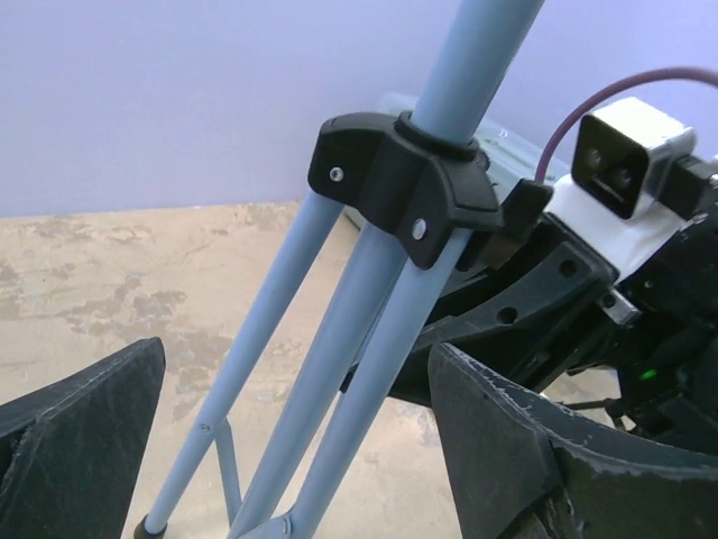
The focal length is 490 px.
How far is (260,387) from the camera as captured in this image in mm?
471

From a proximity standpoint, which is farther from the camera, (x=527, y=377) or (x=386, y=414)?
(x=386, y=414)

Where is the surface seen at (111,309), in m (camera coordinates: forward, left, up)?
(0.481, 0.257, -0.041)

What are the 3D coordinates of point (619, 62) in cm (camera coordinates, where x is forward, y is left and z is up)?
(70.1, -36.1, 28.8)

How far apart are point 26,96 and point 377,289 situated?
516 millimetres

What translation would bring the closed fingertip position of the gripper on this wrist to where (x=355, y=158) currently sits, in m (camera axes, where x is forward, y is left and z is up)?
(0.004, -0.018, 0.059)

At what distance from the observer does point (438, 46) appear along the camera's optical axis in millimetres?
814

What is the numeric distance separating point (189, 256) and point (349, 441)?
18.78 inches

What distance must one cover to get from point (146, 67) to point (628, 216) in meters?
0.532

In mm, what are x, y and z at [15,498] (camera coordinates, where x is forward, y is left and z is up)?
(71, 54, -36)

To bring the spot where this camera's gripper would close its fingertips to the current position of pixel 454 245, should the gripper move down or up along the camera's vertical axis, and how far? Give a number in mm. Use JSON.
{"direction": "up", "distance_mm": 32}

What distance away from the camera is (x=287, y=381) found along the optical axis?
48.9cm

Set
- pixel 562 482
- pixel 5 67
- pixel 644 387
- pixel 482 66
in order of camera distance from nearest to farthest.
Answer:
pixel 562 482, pixel 482 66, pixel 644 387, pixel 5 67

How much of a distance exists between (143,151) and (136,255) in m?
0.141

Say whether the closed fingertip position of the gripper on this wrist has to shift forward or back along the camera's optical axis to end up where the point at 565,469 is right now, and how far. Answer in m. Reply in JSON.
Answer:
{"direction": "back", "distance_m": 0.076}

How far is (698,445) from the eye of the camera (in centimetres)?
28.7

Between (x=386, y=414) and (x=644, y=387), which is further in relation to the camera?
(x=386, y=414)

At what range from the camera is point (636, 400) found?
306mm

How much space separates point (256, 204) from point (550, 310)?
1.984 feet

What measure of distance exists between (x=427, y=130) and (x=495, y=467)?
9.2 cm

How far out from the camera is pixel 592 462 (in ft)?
0.215

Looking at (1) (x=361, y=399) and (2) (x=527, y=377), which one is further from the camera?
(2) (x=527, y=377)

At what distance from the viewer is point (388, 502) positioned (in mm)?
420

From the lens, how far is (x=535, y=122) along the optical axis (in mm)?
801

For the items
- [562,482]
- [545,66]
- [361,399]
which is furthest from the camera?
[545,66]

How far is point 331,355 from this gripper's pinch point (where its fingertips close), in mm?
34

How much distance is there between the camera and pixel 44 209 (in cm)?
56.2
